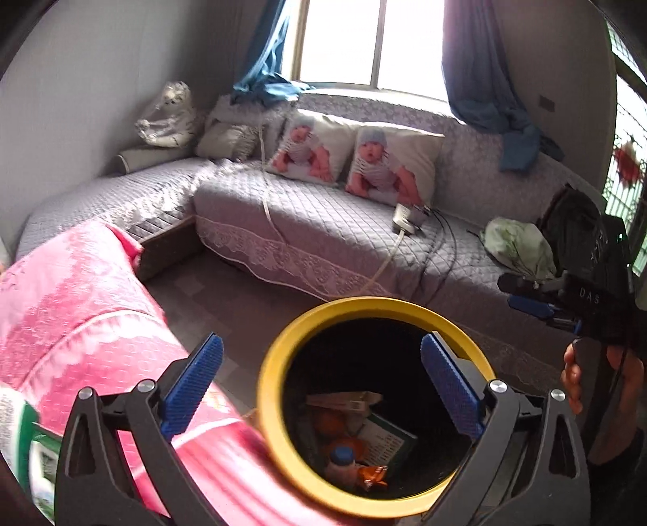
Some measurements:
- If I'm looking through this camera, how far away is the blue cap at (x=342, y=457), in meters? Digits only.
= 0.243
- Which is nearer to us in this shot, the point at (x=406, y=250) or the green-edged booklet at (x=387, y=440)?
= green-edged booklet at (x=387, y=440)
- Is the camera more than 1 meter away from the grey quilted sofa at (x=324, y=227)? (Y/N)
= N.
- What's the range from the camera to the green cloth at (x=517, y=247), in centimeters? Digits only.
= 64.4
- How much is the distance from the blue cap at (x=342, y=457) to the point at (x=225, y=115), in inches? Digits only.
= 76.2
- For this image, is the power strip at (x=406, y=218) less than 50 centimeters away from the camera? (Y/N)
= N.
